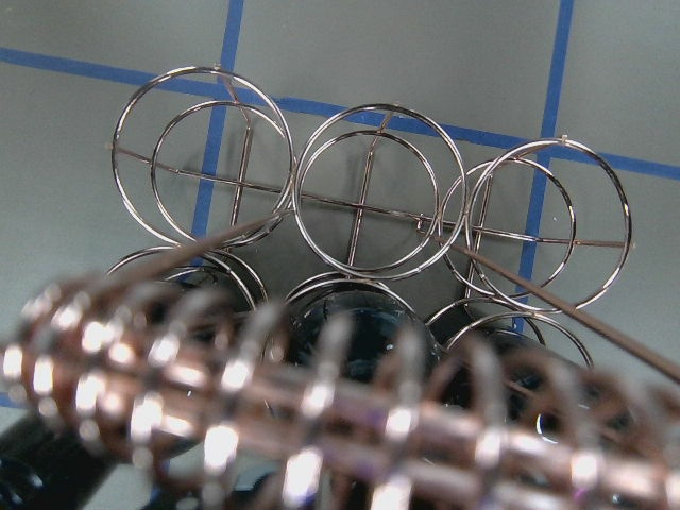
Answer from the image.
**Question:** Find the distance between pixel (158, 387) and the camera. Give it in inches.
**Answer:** 3.6 in

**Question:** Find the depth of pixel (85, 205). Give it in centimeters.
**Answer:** 34.3 cm

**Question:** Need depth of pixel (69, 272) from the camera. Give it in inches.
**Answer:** 13.6 in

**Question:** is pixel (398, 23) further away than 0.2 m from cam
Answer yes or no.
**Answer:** yes

